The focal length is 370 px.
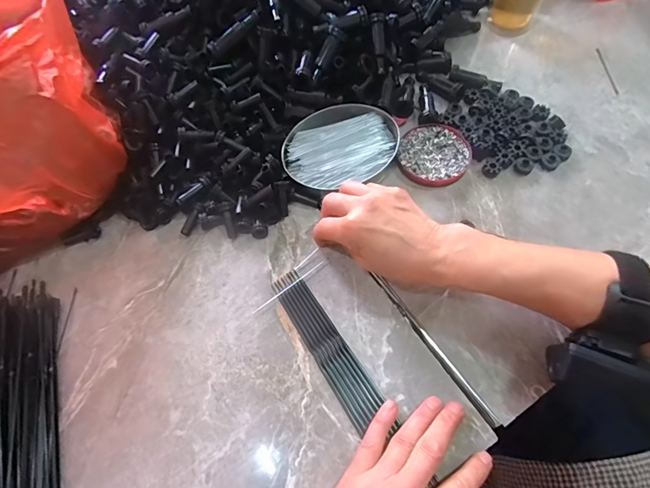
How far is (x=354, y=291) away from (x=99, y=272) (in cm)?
27.0

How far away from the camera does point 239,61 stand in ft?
1.375

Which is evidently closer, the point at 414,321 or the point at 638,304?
the point at 638,304

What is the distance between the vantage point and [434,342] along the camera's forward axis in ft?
1.117

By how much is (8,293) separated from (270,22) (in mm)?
400

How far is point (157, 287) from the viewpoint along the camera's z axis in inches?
14.95

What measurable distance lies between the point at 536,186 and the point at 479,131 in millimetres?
89

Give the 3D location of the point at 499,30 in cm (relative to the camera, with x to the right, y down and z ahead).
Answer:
(24.4, -30.0, 52.1)

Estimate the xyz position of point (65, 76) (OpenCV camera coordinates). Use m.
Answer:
(-0.251, -0.162, 0.353)

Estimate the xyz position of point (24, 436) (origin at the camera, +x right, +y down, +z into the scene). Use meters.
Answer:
(-0.256, 0.163, 0.310)

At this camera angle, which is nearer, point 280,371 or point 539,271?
point 539,271

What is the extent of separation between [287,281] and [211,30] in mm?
310

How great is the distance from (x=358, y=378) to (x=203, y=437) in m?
0.143

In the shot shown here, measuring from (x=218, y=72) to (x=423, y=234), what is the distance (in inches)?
11.83

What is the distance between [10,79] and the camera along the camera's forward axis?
0.977ft

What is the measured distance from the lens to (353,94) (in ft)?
1.461

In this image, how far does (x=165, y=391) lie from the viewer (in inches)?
13.13

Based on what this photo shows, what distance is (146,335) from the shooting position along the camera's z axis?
1.164 feet

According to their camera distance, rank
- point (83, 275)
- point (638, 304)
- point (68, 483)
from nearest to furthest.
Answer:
point (638, 304) → point (68, 483) → point (83, 275)

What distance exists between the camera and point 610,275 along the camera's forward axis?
271 millimetres

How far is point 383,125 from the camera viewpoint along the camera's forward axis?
43.8cm

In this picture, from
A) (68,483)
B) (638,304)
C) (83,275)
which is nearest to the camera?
(638,304)

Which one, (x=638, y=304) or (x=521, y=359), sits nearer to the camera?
(x=638, y=304)
